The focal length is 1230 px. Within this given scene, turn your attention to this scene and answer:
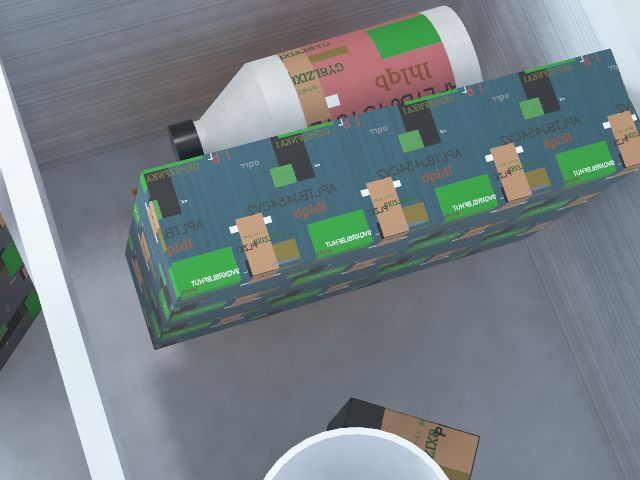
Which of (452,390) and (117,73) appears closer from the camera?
(117,73)

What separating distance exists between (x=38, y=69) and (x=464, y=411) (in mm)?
321

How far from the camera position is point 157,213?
19.98 inches

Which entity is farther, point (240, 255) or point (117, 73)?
point (117, 73)

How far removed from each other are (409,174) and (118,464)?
17.3cm

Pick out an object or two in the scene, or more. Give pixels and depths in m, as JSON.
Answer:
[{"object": "box", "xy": [374, 195], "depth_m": 0.528}]

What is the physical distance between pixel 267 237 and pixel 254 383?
0.810 feet

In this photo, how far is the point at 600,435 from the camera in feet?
2.466

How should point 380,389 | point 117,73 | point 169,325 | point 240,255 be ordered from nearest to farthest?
point 240,255 < point 169,325 < point 117,73 < point 380,389

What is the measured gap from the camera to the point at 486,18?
28.72 inches

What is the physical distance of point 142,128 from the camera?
30.33 inches

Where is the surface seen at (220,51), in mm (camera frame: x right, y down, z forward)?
(-57, -108, 710)

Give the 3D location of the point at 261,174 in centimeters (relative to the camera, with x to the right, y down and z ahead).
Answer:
(-2.5, -2.8, 52.0)

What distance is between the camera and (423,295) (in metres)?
0.772

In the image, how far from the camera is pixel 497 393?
2.477 ft

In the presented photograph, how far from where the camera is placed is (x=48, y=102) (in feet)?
2.284

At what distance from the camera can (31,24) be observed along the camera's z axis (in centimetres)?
61.4

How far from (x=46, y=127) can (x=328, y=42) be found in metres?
0.182
